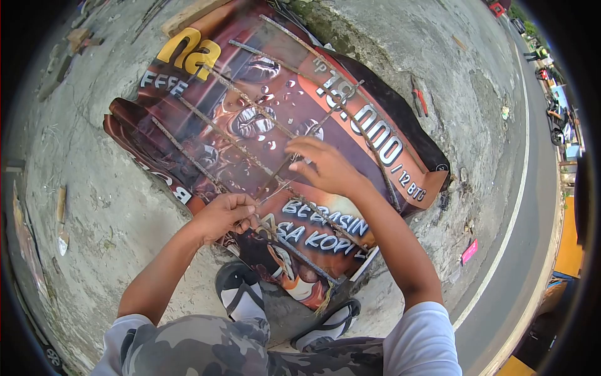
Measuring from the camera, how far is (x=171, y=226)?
0.388 m

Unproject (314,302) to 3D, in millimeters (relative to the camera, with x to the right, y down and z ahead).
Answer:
(59, 308, 522)

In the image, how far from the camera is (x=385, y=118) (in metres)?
0.559

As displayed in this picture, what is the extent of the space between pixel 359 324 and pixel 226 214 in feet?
2.009

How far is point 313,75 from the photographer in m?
0.513

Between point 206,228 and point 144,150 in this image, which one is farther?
point 144,150

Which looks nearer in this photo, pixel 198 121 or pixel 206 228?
pixel 206 228

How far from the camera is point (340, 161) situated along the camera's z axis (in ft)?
1.072

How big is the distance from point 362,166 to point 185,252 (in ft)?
1.808

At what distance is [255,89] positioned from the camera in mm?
505

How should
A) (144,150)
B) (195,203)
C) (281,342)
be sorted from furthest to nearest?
(281,342) → (144,150) → (195,203)

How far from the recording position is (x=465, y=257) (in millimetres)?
690

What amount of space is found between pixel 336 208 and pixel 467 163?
63.3cm

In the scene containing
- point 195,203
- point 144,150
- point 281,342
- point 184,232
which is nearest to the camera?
point 184,232

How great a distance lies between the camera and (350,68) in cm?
49.8

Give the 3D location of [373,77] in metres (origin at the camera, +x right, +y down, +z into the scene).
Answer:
(0.239, -0.371, 0.466)

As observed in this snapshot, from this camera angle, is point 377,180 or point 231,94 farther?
point 377,180

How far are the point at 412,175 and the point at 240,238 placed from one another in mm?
607

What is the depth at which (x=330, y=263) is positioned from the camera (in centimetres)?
58.9

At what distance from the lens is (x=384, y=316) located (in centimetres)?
58.6

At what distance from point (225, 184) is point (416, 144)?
634 mm

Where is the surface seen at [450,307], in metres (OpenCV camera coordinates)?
(0.901, 0.625, 0.707)

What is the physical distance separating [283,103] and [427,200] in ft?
1.818
